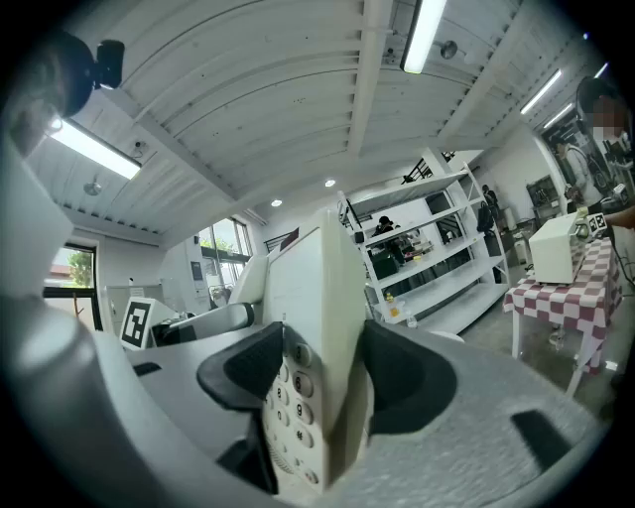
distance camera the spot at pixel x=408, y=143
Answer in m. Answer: 2.06
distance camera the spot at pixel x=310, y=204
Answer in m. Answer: 7.46
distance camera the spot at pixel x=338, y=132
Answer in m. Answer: 1.69
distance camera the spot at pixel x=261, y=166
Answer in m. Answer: 1.85
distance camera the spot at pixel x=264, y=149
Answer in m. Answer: 1.59
